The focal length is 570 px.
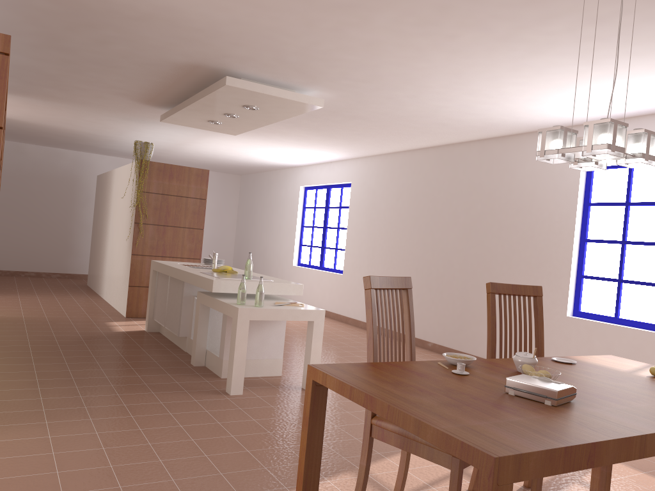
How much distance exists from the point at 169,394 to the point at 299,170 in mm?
6735

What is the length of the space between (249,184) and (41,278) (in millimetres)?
4480

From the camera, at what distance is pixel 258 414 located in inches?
149

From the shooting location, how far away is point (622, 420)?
66.4 inches

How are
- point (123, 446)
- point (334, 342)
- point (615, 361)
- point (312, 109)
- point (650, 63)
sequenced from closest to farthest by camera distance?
1. point (615, 361)
2. point (123, 446)
3. point (650, 63)
4. point (312, 109)
5. point (334, 342)

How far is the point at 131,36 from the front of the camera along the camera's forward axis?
398 centimetres

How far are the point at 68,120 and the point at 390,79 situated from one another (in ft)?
17.0

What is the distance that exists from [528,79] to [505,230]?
7.19ft

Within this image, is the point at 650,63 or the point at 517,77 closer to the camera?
the point at 650,63

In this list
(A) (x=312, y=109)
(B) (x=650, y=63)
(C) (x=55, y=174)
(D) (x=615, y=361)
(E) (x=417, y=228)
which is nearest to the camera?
(D) (x=615, y=361)

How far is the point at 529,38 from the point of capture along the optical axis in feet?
11.0

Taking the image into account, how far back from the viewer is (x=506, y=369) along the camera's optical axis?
230 cm

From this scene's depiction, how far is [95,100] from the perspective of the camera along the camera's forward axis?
6.21 m

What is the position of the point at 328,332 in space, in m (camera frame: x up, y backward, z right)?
(-1.15, -7.51, 0.01)

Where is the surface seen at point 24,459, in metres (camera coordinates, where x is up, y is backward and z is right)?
(-1.04, -2.75, -1.47)

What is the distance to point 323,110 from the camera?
5.70 m

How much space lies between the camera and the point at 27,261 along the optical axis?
423 inches

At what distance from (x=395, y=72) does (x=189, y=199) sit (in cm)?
403

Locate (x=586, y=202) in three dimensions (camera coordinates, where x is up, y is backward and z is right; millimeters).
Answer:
(396, -5281, 2415)

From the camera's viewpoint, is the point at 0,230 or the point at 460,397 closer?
the point at 460,397

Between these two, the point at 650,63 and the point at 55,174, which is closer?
the point at 650,63

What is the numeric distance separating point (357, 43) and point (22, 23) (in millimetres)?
2337

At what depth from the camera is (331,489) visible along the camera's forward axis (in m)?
2.74
